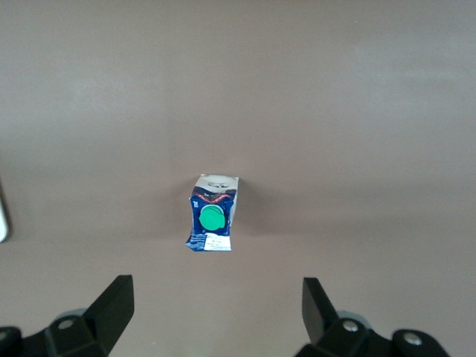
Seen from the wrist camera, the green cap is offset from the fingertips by 24 mm left.
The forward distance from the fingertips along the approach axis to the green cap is 222 mm.
